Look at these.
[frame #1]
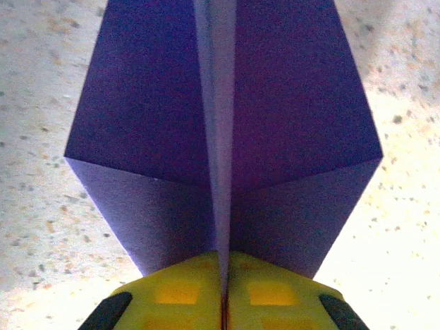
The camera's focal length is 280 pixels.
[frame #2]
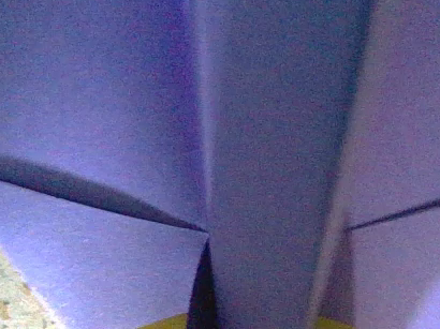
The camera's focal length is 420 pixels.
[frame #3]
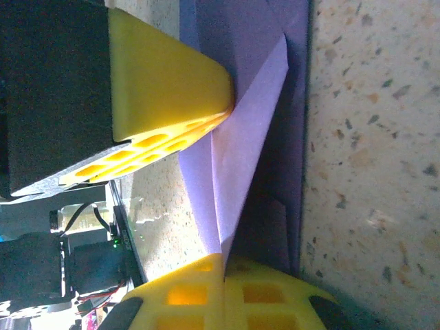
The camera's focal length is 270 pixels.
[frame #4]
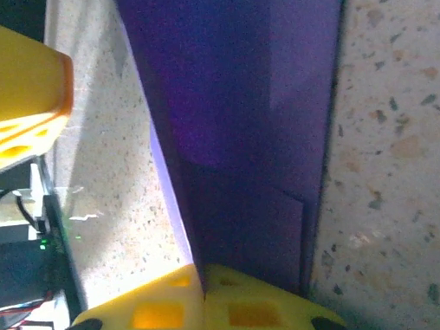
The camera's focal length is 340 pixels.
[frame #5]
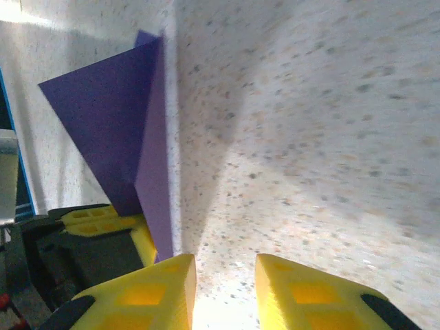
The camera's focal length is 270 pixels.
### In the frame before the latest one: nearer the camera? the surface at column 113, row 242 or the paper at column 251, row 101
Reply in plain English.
The paper at column 251, row 101 is nearer.

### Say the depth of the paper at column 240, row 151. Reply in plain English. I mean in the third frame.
Roughly 0.086 m.

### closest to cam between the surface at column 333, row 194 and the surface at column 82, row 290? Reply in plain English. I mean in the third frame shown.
That would be the surface at column 333, row 194.

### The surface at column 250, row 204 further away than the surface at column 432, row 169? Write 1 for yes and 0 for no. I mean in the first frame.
0

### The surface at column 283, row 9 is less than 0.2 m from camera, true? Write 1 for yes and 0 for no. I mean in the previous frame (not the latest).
1

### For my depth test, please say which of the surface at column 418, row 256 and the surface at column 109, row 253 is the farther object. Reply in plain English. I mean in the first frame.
I'd go with the surface at column 418, row 256.

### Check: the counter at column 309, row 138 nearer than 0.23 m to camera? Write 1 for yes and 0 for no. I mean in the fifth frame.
1

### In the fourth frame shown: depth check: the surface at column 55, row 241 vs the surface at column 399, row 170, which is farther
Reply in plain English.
The more distant is the surface at column 55, row 241.

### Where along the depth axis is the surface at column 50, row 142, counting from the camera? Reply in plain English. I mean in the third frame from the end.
Looks like 0.070 m.

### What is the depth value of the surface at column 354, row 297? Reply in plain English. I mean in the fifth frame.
Approximately 0.061 m.

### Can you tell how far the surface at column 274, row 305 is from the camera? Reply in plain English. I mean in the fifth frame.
It's roughly 0.063 m from the lens.

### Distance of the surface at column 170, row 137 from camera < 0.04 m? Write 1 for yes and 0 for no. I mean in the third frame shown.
0

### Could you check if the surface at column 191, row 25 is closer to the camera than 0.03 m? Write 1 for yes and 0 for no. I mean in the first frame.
0

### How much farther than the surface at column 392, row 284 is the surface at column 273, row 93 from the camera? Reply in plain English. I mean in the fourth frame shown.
It's 0.020 m deeper.

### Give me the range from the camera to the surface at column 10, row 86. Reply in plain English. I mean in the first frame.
0.085 m, roughly.

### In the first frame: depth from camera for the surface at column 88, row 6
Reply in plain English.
Its depth is about 0.084 m.

